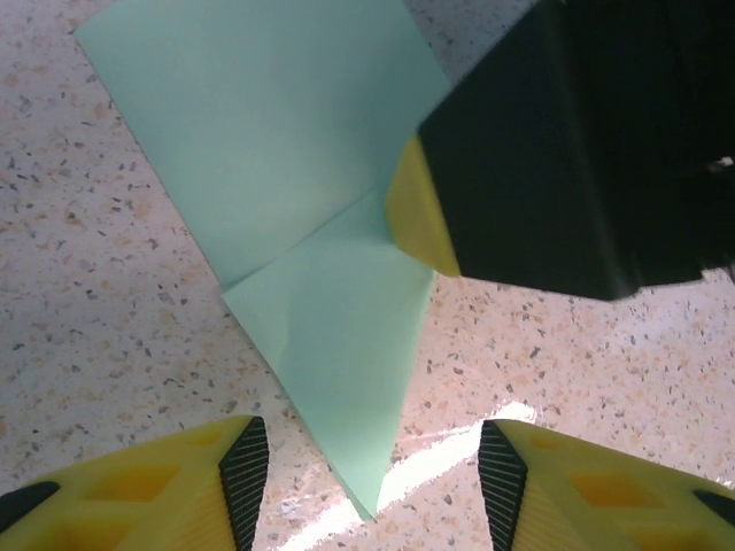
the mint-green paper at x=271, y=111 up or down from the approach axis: up
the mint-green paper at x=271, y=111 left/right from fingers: left by 4 cm
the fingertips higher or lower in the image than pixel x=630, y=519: higher
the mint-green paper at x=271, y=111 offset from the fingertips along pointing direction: 10 cm
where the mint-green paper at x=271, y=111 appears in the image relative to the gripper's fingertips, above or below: above
